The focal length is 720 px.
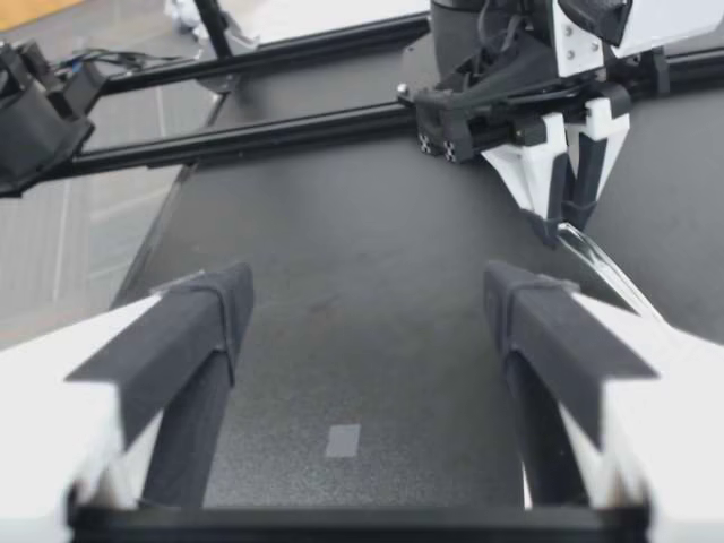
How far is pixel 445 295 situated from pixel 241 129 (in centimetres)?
31.8

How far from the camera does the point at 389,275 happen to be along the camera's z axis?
1.661ft

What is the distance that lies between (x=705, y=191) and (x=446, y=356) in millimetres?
217

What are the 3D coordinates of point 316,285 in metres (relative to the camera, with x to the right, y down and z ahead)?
(-0.030, 0.003, 0.520)

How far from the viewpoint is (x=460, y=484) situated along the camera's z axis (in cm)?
37.2

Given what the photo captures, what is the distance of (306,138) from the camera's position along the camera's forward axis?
2.214ft

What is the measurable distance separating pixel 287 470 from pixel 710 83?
1.485 ft

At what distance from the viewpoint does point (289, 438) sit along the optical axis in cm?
42.4

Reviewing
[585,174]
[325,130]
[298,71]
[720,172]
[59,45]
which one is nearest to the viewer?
[585,174]

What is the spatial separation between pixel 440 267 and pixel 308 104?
30.4cm

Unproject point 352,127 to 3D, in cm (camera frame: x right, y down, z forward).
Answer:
(-0.6, -14.2, 66.2)

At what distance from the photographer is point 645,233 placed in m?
0.473

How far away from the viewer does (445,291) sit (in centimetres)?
48.0

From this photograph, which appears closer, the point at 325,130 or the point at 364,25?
the point at 325,130

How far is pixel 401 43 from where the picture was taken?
775 millimetres

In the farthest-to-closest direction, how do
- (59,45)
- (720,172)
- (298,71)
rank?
(59,45) → (298,71) → (720,172)

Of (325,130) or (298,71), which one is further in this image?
(298,71)

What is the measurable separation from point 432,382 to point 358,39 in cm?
49.2

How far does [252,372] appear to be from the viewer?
471mm

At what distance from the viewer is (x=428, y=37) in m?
0.697

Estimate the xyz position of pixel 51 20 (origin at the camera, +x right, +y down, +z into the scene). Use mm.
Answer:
(-1447, -1232, 3393)

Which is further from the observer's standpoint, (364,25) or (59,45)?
(59,45)

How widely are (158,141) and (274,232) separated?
0.220m
